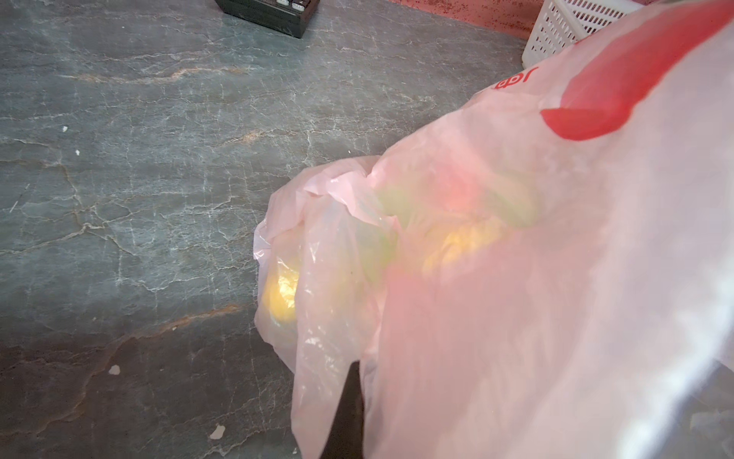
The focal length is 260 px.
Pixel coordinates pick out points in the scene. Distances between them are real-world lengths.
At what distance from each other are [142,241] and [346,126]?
0.231m

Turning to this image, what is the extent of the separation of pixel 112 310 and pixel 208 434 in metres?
0.109

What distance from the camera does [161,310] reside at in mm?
195

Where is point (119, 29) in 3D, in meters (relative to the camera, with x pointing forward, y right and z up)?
(0.299, -0.285, 0.215)

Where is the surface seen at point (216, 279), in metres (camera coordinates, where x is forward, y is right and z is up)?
(0.212, -0.121, -0.040)

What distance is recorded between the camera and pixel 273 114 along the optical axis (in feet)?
0.982

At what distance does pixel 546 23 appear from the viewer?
1.368 feet

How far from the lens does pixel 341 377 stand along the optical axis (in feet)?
0.319

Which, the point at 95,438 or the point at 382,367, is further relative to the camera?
the point at 95,438

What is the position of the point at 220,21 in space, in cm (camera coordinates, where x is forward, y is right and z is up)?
(34.5, -19.3, 25.8)

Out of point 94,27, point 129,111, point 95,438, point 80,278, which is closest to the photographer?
point 95,438

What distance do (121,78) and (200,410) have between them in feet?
1.038

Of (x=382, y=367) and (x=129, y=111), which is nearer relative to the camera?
(x=382, y=367)

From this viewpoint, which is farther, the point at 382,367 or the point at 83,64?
the point at 83,64

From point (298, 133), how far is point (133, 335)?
0.224 m

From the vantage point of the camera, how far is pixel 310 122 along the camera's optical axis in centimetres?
30.7

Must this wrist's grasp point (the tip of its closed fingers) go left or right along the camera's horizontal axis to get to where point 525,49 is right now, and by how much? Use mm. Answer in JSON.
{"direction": "right", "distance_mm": 300}

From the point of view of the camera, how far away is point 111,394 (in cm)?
16.9

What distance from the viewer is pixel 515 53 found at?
50.7 centimetres

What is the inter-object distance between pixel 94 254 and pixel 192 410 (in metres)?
0.136

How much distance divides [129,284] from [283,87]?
9.93 inches

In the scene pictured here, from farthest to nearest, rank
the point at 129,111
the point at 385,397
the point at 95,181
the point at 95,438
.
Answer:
the point at 129,111 > the point at 95,181 > the point at 95,438 > the point at 385,397

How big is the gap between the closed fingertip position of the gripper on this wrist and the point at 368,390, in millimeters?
18

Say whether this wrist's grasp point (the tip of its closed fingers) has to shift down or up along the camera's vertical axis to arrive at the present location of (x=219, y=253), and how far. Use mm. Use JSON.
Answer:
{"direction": "up", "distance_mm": 31}

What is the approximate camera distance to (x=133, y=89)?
0.270 metres

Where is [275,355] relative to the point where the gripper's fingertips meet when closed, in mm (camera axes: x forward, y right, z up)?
(106, -68, -41)

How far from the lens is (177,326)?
19.3 centimetres
